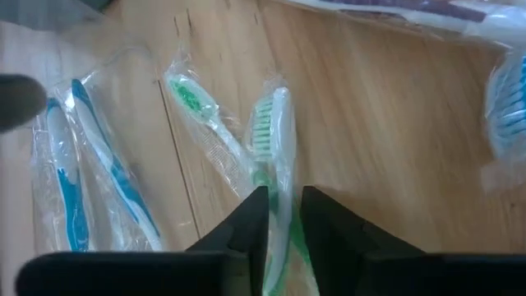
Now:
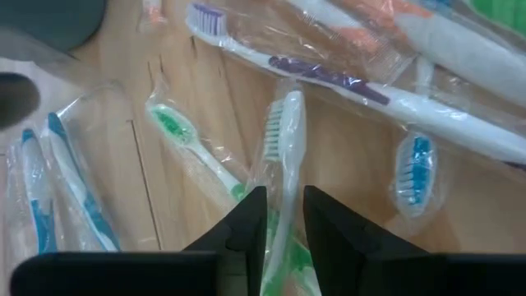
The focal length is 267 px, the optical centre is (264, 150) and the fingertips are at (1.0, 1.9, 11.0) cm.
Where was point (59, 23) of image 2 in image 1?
out of view
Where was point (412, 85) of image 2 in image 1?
out of view
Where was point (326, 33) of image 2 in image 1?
out of view
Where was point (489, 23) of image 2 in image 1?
out of view
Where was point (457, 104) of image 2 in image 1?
out of view
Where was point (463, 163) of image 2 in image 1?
out of view
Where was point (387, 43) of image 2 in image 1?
out of view
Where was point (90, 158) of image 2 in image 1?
[116, 123]
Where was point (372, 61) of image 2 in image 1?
out of view
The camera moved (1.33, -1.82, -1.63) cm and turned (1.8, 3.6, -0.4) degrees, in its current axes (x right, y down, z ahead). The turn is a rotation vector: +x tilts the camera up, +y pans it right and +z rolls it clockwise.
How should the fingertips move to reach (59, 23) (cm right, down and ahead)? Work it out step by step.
In image 1: out of view, so can't triangulate
Depth by eye ~ 18.1 cm
Right of the camera ~ -14.1 cm
Down from the camera ~ -8.7 cm
From the fingertips = (right, down, depth) - fingertips = (-14.1, -8.7, 18.1) - (1.0, 1.9, 11.0) = (-15.1, -10.6, 7.1) cm
Between the fingers? no
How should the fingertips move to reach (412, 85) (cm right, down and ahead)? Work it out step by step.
In image 1: out of view, so can't triangulate
Depth by eye ~ 10.3 cm
Right of the camera = (x - centre x) * depth / focal length = (412 - 264) * 10.3 / 267 = 5.7 cm
Down from the camera = (y - centre y) * depth / focal length = (85 - 150) * 10.3 / 267 = -2.5 cm
From the fingertips = (right, down, depth) - fingertips = (5.7, -2.5, 10.3) - (1.0, 1.9, 11.0) = (4.7, -4.4, -0.7) cm
Between the fingers? no
